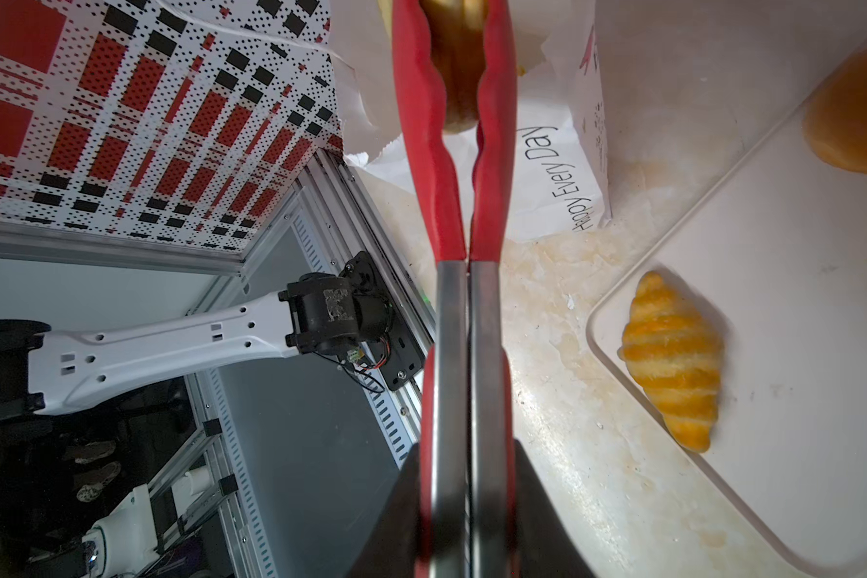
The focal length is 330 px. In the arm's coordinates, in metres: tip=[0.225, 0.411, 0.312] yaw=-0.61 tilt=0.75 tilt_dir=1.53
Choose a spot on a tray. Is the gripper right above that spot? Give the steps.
Tray: pixel (814, 459)
Where the gripper would land: (586, 371)
Offset right in the picture ≈ 0.177 m
Offset up in the picture ≈ -0.058 m
Picture right, in the arm's axes = (cos(yaw), sin(yaw)) = (cos(-0.61), sin(-0.61)) = (0.820, -0.573)
Picture up, in the arm's axes = (-sin(yaw), cos(yaw)) = (0.573, 0.820)
Move = offset right · picture right + offset up · picture up = 0.177 · (0.820, -0.573) + (-0.058) · (0.573, 0.820) = (0.112, -0.149) m
Target = tip + move = (0.225, 0.411) + (0.112, -0.149) = (0.337, 0.262) m
Distance to move = √(0.112² + (-0.149)²) = 0.186 m
Lined up (within 0.02 m)? 0.186 ≥ 0.02, so no
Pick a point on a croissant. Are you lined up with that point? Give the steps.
Croissant: pixel (671, 346)
Where the gripper would land: (586, 371)
Offset right in the picture ≈ 0.077 m
Offset up in the picture ≈ 0.028 m
Picture right, in the arm's axes = (cos(yaw), sin(yaw)) = (cos(-0.61), sin(-0.61)) = (0.820, -0.573)
Picture up, in the arm's axes = (-sin(yaw), cos(yaw)) = (0.573, 0.820)
Move = offset right · picture right + offset up · picture up = 0.077 · (0.820, -0.573) + 0.028 · (0.573, 0.820) = (0.079, -0.021) m
Target = tip + move = (0.225, 0.411) + (0.079, -0.021) = (0.304, 0.390) m
Distance to move = √(0.079² + (-0.021)²) = 0.082 m
Lined up (within 0.02 m)? 0.082 ≥ 0.02, so no
